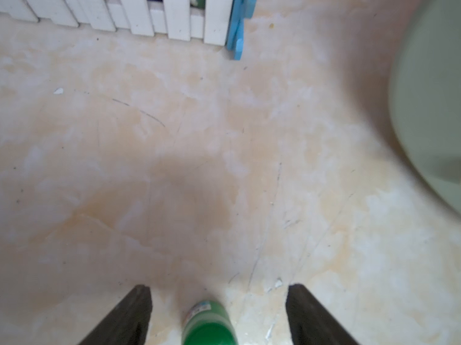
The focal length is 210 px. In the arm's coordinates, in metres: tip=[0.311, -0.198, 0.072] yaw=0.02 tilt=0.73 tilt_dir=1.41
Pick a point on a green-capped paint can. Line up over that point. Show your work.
Green-capped paint can: pixel (209, 333)
Going straight down, the gripper lands at: (204, 273)
Error right in the image ≈ 0.000 m
Error up in the image ≈ -0.021 m
Image right, in the arm's axes = (cos(yaw), sin(yaw)) = (cos(0.02), sin(0.02)) = (1.000, 0.020)
Image up, in the arm's axes = (-sin(yaw), cos(yaw)) = (-0.020, 1.000)
Move = error right × image right + error up × image up = 0.000 × (1.000, 0.020) + (-0.021) × (-0.020, 1.000) = (0.000, -0.021) m
Target = tip + move = (0.311, -0.198) + (0.000, -0.021) = (0.311, -0.219) m
Length of the move = √(0.000² + (-0.021)²) = 0.021 m
Lined up to begin with (within 0.02 m)? 0.021 ≥ 0.02, so no
